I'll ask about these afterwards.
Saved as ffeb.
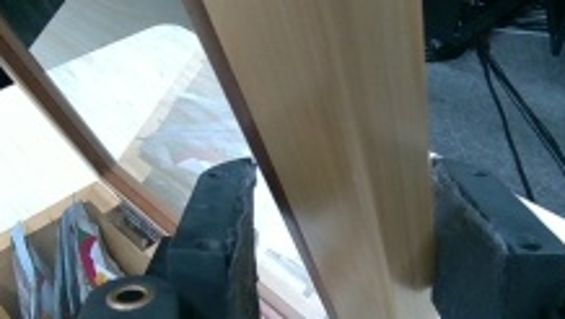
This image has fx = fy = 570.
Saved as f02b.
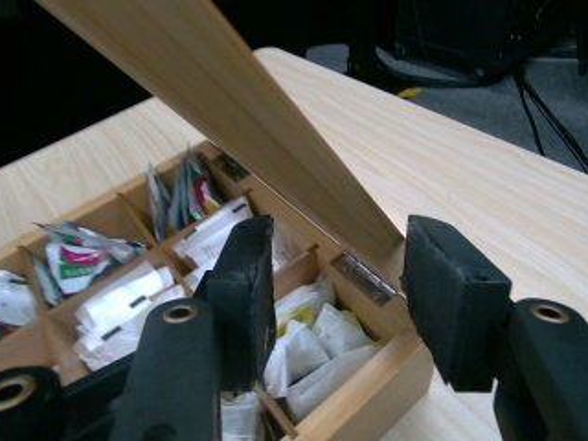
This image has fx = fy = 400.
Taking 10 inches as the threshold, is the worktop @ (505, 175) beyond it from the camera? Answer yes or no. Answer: Yes.
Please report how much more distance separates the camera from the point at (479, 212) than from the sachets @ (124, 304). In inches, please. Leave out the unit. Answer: 3.6
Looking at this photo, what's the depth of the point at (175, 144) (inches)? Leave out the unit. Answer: 18.3
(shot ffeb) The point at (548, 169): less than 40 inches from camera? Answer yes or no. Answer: No.
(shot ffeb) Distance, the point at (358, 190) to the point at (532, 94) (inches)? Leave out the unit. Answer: 68.1
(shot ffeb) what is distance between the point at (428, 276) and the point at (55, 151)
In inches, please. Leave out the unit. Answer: 17.0
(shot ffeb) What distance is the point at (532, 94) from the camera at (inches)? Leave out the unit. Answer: 64.2
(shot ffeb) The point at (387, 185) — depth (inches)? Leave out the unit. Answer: 2.9
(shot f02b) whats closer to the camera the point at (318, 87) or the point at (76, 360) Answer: point at (76, 360)
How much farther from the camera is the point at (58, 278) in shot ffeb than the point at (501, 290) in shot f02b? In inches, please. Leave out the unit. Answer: 8.1
